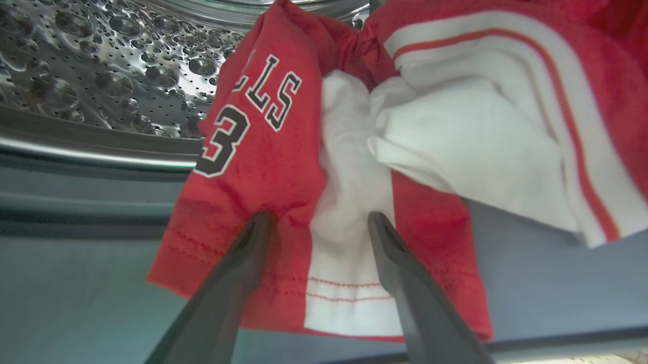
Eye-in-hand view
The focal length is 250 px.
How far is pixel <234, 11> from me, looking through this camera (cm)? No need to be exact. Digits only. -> 30
